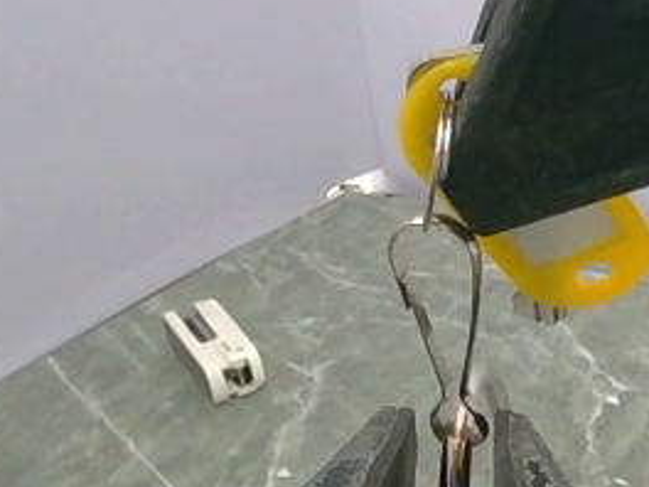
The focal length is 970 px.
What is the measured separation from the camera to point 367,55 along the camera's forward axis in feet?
3.028

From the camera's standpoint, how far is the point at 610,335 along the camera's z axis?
608mm

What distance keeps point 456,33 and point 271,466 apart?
0.444 meters

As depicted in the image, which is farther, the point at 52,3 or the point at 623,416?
the point at 52,3

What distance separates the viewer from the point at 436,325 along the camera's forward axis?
660mm

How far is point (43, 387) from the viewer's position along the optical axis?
2.244 feet

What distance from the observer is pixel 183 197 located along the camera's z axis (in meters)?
0.819

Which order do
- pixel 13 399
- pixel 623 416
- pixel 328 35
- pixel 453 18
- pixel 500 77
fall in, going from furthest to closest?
pixel 328 35
pixel 453 18
pixel 13 399
pixel 623 416
pixel 500 77

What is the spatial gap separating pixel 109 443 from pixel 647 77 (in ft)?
1.781

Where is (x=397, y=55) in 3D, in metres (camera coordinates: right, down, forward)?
(0.069, -0.171, 0.898)

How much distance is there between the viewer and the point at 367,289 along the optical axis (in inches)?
28.79

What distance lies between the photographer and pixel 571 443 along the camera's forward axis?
0.515 meters

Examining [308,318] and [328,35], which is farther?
[328,35]

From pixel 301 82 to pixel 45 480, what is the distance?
0.435 m

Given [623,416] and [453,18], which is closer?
[623,416]

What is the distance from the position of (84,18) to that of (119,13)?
28mm

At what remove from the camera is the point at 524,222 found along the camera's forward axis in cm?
12.6

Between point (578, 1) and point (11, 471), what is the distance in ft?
1.842

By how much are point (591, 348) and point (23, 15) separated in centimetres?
43.8

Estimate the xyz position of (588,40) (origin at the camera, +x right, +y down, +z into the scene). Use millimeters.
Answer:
(30, -23, 109)

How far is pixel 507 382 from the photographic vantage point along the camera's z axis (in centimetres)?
58.1

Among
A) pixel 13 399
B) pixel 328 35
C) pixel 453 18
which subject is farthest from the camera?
pixel 328 35

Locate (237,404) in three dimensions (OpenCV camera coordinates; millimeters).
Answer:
(-53, 102, 617)
